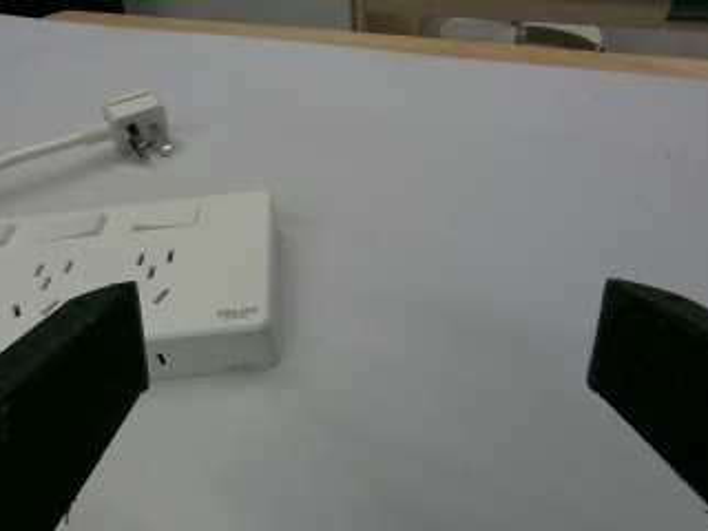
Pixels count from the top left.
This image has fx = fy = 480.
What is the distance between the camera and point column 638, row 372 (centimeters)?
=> 8.7
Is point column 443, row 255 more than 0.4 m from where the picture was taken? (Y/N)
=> N
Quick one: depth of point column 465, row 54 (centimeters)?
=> 44.9
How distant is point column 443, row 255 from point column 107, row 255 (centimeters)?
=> 15.0
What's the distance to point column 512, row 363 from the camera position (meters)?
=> 0.184
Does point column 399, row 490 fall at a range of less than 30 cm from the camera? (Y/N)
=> Y
